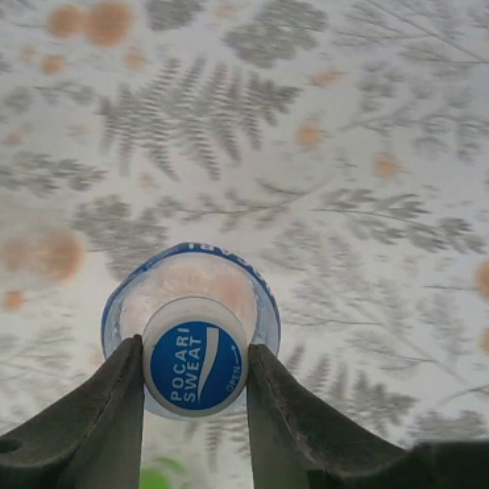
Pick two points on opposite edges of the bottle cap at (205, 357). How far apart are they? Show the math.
Physical span ≈ 2.7 cm
Edge pixels: (144, 357), (245, 357)
Apparent span = 245 − 144 = 101 px
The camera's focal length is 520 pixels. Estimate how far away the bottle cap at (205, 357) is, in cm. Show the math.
Depth = focal length × physical span / apparent span = 520 × 2.7 / 101 = 13.9 cm
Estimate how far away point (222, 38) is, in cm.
39.4
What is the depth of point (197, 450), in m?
0.110
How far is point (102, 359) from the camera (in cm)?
39.7
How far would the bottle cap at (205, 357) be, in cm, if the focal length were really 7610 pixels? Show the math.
Depth = focal length × physical span / apparent span = 7610 × 2.7 / 101 = 203.4 cm
